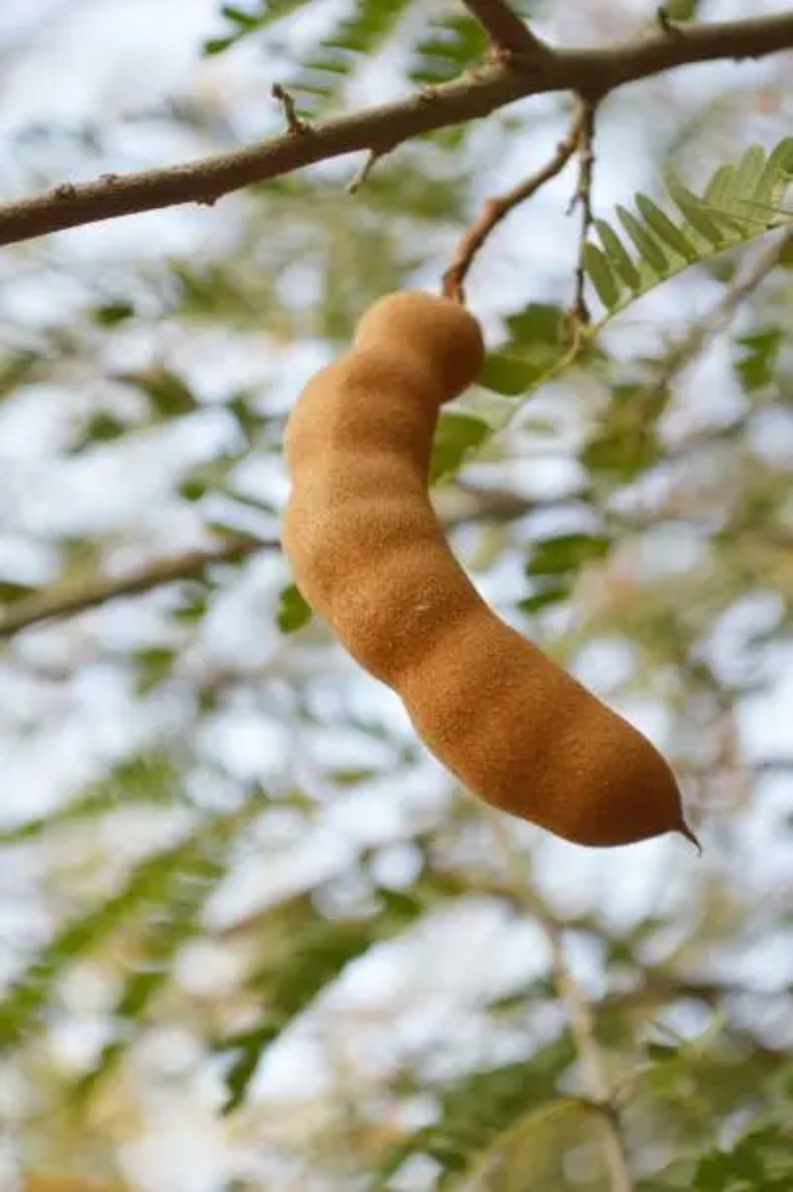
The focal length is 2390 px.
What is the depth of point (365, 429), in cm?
42.7
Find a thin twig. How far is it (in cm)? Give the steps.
Location: (585, 209)
Edge pixels: (579, 326), (589, 100)
Apparent size = √((589 − 579)² + (326 − 100)²) = 226 px
True size ≈ 4.4 cm
Depth = focal length × true size / apparent size = 2390 × 4.4 / 226 = 46.5 cm
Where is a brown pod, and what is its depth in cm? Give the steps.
Location: (435, 600)
Edge pixels: (330, 367), (583, 842)
Apparent size = √((583 − 330)² + (842 − 367)²) = 538 px
True size ≈ 8.9 cm
Depth = focal length × true size / apparent size = 2390 × 8.9 / 538 = 39.5 cm
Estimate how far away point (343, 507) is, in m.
0.407
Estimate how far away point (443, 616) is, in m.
0.395
